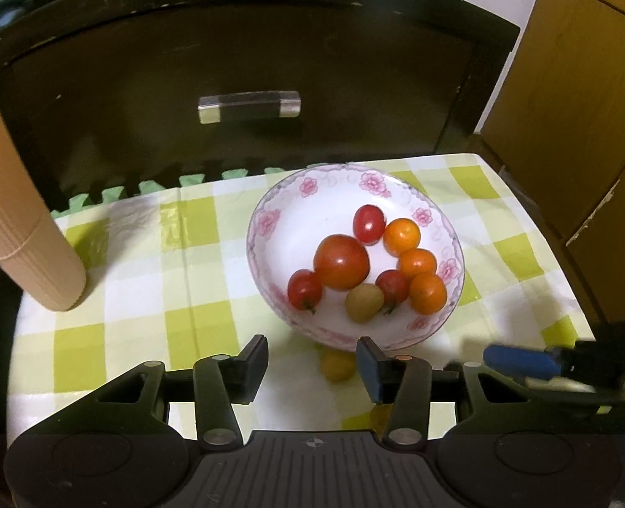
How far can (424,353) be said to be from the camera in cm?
24.1

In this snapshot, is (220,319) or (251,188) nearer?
(220,319)

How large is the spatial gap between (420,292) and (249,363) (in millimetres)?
159

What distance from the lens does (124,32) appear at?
0.569 ft

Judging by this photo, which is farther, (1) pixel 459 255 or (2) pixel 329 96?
(2) pixel 329 96

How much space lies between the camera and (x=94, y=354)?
0.658ft

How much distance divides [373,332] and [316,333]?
0.050 m

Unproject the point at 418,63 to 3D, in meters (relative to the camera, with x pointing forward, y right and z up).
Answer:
(0.263, 0.105, 0.194)

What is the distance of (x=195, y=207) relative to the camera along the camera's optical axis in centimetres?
29.4

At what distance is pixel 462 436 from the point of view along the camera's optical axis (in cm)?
5.4

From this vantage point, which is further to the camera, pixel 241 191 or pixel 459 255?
pixel 241 191

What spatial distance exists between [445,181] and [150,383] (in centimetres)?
37.1

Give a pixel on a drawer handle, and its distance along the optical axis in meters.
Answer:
[250, 106], 0.256 meters

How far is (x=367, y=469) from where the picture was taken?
4.9 cm

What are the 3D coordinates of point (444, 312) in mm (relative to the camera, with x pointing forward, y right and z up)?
(229, 103, -45)

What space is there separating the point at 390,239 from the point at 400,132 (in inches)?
5.96

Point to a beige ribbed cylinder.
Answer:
[25,222]

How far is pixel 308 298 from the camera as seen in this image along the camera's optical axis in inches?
8.80

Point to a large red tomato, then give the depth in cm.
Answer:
[341, 262], 23.3 cm

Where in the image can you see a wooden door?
[576,113]

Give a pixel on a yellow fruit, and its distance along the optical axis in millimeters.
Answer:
[337,364], 214 millimeters

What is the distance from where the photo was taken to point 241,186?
0.316 meters
